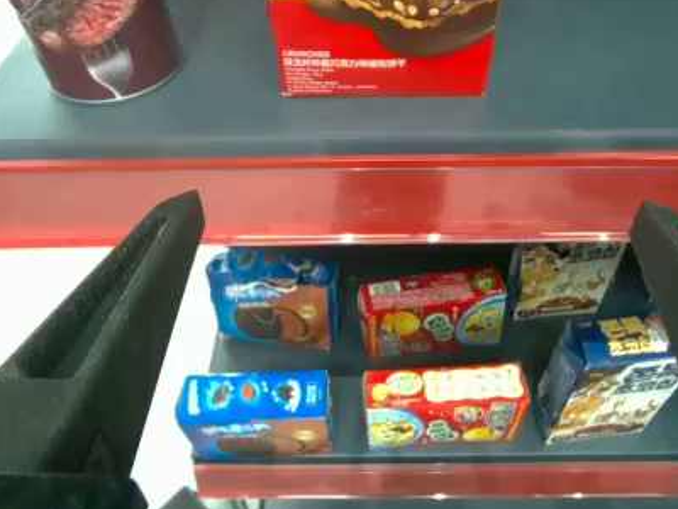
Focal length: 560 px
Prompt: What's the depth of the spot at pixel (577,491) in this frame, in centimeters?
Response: Somewhere near 53.7 centimeters.

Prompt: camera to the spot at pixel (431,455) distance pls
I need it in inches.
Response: The depth is 20.7 inches.

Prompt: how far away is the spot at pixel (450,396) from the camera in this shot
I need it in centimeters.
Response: 48.6 centimeters from the camera.

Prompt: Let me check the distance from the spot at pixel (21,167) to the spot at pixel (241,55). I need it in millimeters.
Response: Looks like 116 millimeters.

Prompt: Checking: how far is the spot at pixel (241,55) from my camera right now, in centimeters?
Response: Approximately 28.7 centimeters.

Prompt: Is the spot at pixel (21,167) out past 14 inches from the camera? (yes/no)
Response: No.

